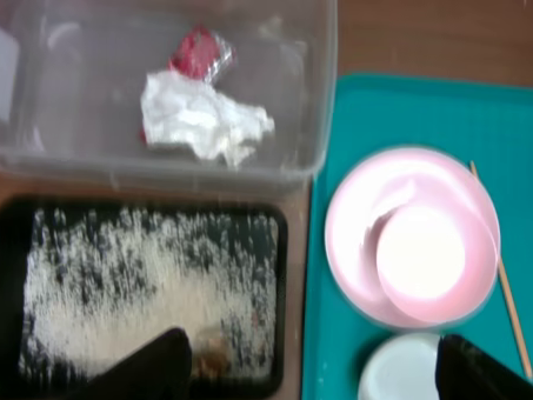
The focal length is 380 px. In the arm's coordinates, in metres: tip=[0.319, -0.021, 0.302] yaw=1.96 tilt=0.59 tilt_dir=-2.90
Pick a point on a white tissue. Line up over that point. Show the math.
White tissue: pixel (194, 118)
Going straight down, the gripper lands at: (284, 282)
Gap right in the picture ≈ -0.090 m
Gap up in the picture ≈ 0.156 m
Picture right, in the arm's axes = (cos(yaw), sin(yaw)) = (cos(1.96), sin(1.96)) = (-0.379, 0.925)
Picture up, in the arm's axes = (-sin(yaw), cos(yaw)) = (-0.925, -0.379)
Move = gap right · picture right + gap up · picture up = -0.090 · (-0.379, 0.925) + 0.156 · (-0.925, -0.379) = (-0.110, -0.142) m
Target = tip + move = (0.319, -0.021) + (-0.110, -0.142) = (0.209, -0.163) m
Distance to move = √((-0.110)² + (-0.142)²) = 0.180 m
Lined up before moving (within 0.02 m)? 0.180 ≥ 0.02, so no
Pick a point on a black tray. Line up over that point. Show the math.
Black tray: pixel (1, 382)
Going straight down, the gripper lands at: (284, 282)
Gap right in the picture ≈ -0.269 m
Gap up in the picture ≈ -0.097 m
Picture right, in the arm's axes = (cos(yaw), sin(yaw)) = (cos(1.96), sin(1.96)) = (-0.379, 0.925)
Picture up, in the arm's axes = (-sin(yaw), cos(yaw)) = (-0.925, -0.379)
Move = gap right · picture right + gap up · picture up = -0.269 · (-0.379, 0.925) + (-0.097) · (-0.925, -0.379) = (0.192, -0.212) m
Target = tip + move = (0.319, -0.021) + (0.192, -0.212) = (0.511, -0.233) m
Distance to move = √(0.192² + (-0.212)²) = 0.286 m
Lined up before moving (within 0.02 m)? 0.286 ≥ 0.02, so no
